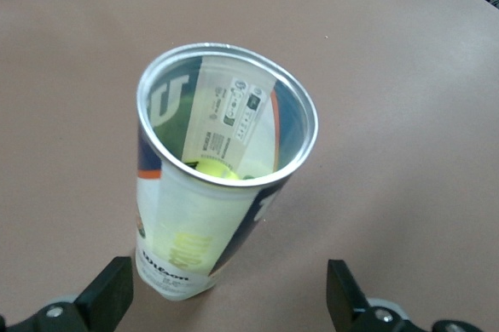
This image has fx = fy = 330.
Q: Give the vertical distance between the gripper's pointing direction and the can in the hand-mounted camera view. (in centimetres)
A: up by 7.8
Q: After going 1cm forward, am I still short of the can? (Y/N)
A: Y
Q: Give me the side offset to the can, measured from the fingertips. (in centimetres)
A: left by 0.2
